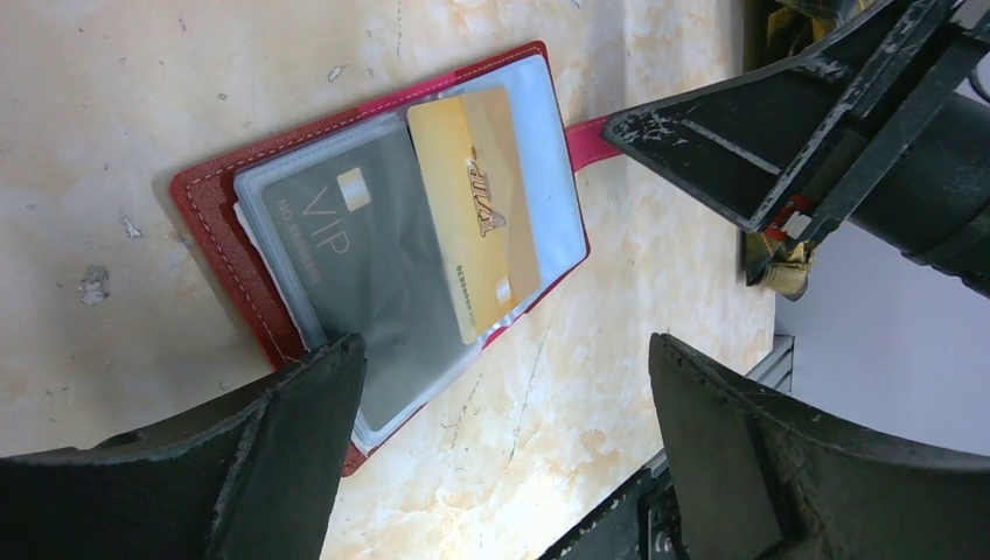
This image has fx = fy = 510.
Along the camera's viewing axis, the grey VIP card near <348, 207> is 0.146 meters out.
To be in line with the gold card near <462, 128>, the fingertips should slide 0.014 meters left.
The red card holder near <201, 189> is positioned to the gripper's left.
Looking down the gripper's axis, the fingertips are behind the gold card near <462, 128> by 0.072 meters.
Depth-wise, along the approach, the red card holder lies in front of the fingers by 0.015 meters.
